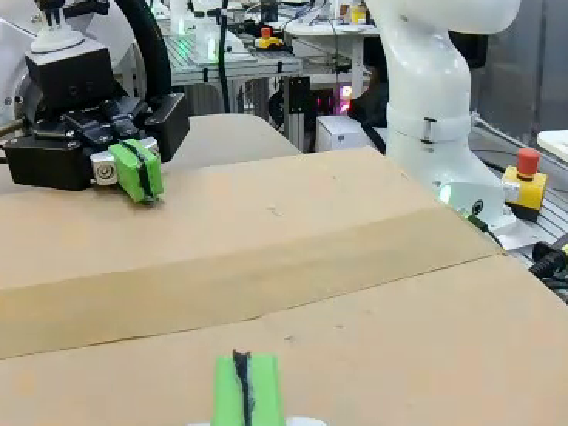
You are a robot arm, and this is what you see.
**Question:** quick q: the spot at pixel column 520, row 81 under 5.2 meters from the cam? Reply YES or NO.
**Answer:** YES

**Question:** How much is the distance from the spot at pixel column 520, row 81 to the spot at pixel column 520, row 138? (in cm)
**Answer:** Roughly 38.6 centimeters.

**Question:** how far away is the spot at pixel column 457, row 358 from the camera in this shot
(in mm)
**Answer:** About 177 millimeters.

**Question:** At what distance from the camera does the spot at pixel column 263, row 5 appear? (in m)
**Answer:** Roughly 2.675 meters from the viewpoint.

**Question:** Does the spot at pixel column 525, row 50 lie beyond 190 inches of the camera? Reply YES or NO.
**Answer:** NO

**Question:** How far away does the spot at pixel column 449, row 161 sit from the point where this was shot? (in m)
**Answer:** The camera is 0.715 meters from the spot at pixel column 449, row 161.

